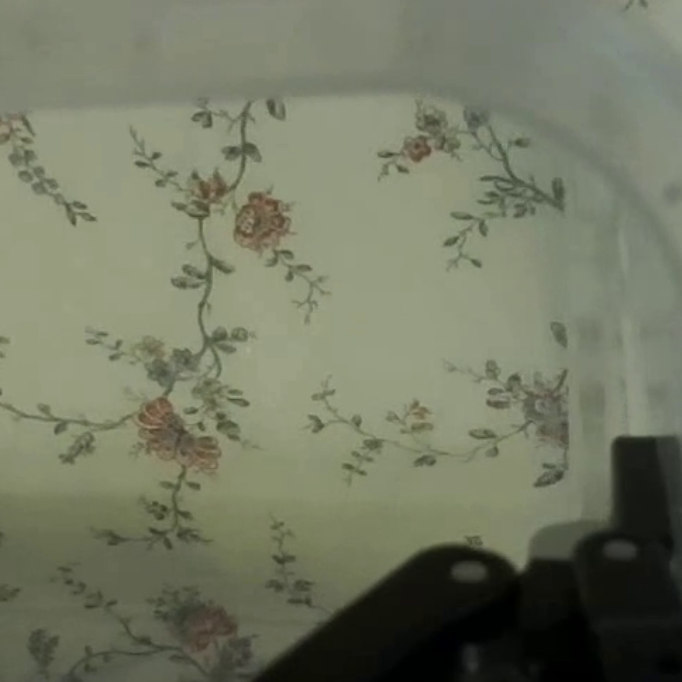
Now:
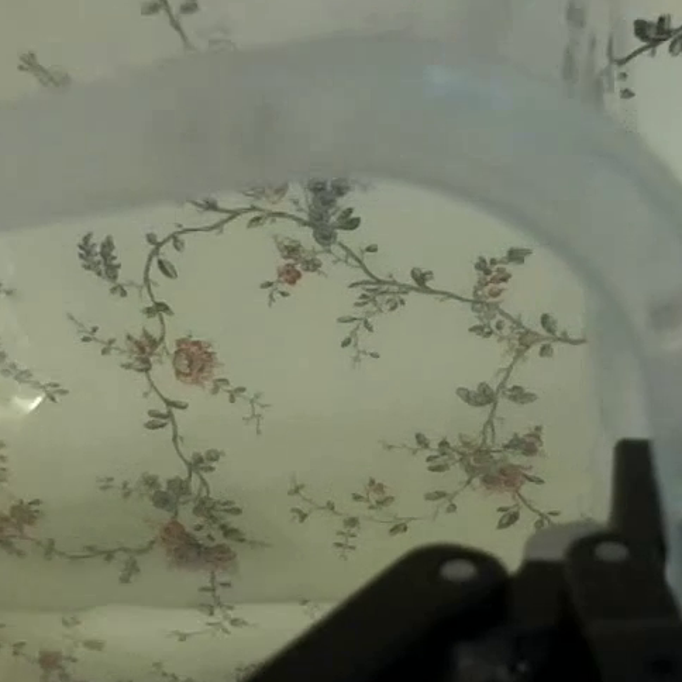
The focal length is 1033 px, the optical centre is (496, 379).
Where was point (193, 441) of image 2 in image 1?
[226, 316]
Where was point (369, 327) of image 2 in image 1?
[490, 226]
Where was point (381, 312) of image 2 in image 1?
[510, 211]
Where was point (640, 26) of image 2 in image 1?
out of view
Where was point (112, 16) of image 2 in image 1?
out of view
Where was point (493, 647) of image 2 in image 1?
on the gripper
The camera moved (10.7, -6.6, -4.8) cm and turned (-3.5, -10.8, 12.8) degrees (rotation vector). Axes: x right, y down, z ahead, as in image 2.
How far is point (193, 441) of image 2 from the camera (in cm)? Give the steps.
Same point in image 1: (226, 316)
Lens distortion: small
Without the rotation = (226, 316) rotated by (3.5, 10.8, -12.8) degrees = (410, 294)
Disparity in x = 410 - 193 = 217 px
Pixels from centre = 410 - 496 = -86 px
Depth = (focal length * move right - pixels from centre * move ahead) / disparity = (1033 * 10.7 - (-86) * (-4.8)) / 217 = (11053.1 - 412.8) / 217 = 10640.3 / 217 = 49.0 cm
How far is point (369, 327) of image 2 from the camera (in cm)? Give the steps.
Same point in image 1: (490, 226)
Lens distortion: small
Without the rotation = (490, 226) rotated by (3.5, 10.8, -12.8) degrees = (644, 142)
Disparity in x = 644 - 369 = 275 px
Pixels from centre = 644 - 496 = 148 px
Depth = (focal length * move right - pixels from centre * move ahead) / disparity = (1033 * 10.7 - 148 * (-4.8)) / 275 = (11053.1 - (-710.4)) / 275 = 11763.5 / 275 = 42.8 cm
